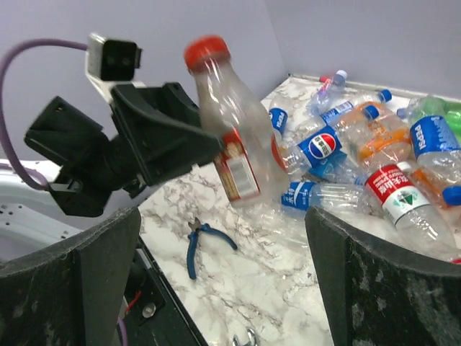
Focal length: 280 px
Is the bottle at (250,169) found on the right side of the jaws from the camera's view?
yes
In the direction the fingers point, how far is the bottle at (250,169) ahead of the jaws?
6.9 cm ahead.
